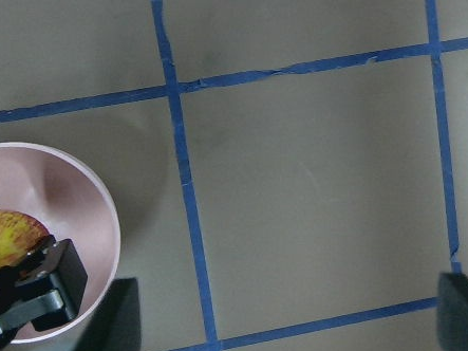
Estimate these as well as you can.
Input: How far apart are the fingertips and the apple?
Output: 23.4 centimeters
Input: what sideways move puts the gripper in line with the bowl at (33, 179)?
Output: Left by 19.4 centimeters
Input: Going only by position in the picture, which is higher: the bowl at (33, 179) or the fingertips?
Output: The bowl at (33, 179)
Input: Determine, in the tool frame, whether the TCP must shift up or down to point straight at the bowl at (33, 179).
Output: Down
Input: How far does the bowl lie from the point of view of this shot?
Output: 41.1 centimeters
